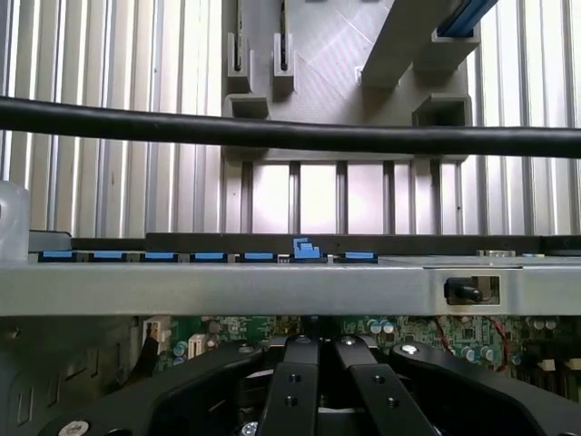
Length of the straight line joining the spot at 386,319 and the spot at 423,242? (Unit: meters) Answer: Somewhere around 0.066m.
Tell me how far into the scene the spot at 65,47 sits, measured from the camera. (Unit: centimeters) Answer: That's 29.6cm.
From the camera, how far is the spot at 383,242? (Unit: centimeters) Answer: The spot at 383,242 sits about 27.8cm away.
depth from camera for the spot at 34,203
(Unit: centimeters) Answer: Roughly 28.4cm from the viewpoint.
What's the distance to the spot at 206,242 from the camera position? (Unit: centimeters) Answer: Its depth is about 27.7cm.
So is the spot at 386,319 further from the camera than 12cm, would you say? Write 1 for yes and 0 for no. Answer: 1
